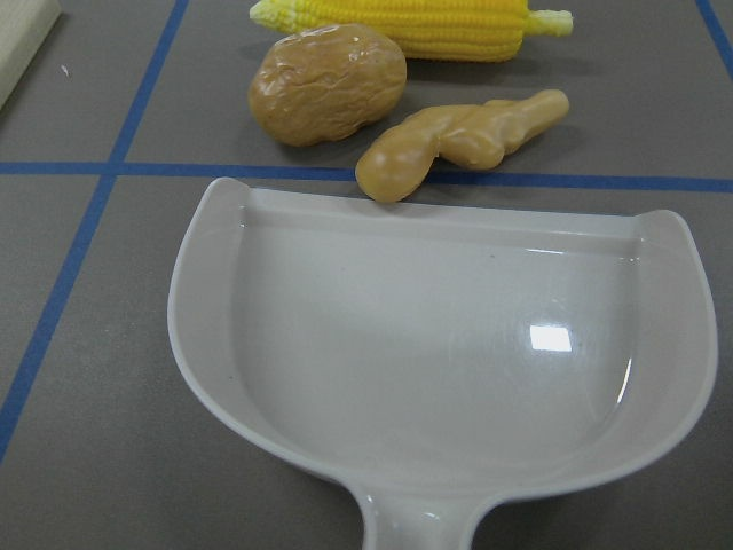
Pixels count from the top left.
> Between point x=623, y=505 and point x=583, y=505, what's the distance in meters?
0.016
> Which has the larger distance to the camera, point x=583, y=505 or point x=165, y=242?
point x=165, y=242
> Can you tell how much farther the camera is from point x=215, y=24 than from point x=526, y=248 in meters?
0.119
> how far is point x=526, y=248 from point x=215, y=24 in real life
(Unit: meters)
0.288
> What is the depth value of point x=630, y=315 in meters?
0.257
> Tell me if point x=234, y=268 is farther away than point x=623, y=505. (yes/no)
yes
